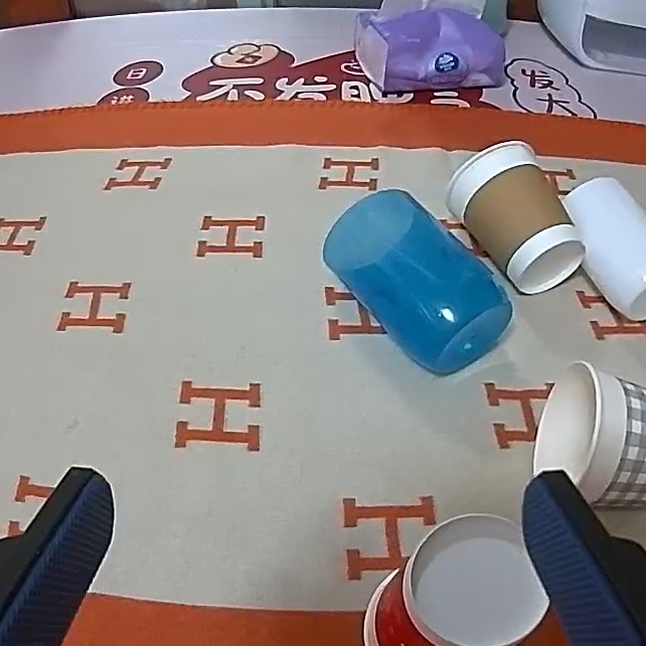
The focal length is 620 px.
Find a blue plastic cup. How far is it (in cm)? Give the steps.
Pixel: (418, 292)
Edge pixels: (349, 207), (487, 353)
Apparent size = √((487 - 349)² + (353 - 207)²) = 201 px
Real size ≈ 12.0 cm
Distance = focal length × real size / apparent size = 620 × 12.0 / 201 = 37.0 cm
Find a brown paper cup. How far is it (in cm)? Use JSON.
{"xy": [518, 226], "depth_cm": 38.3}
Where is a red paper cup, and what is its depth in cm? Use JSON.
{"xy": [453, 609], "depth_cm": 19.6}
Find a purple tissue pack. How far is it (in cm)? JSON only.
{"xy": [430, 53], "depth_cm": 58.2}
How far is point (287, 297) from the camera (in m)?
0.403
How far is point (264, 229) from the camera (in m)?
0.450
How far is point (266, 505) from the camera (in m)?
0.303
